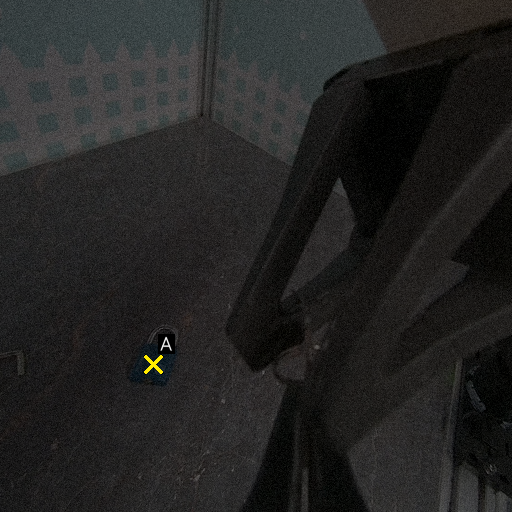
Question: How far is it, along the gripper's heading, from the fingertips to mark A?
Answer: 169 mm

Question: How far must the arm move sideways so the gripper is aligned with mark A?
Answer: 154 mm to the left

